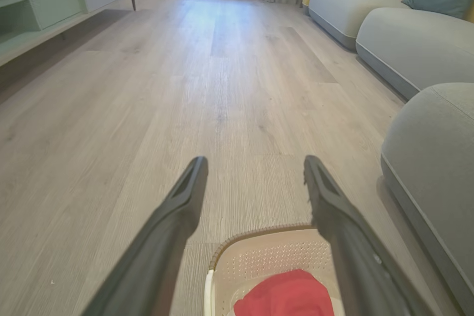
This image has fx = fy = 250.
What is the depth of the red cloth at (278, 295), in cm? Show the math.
Actual span ≈ 14.8 cm
Opposite edges: (245, 295), (328, 295)
Apparent span = 328 − 245 = 83 px
Distance from the camera = focal length × actual span ÷ apparent span = 250 × 14.8 ÷ 83 = 44.6 cm
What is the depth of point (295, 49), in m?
1.778
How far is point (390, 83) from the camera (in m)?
1.341
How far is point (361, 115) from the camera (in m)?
1.100
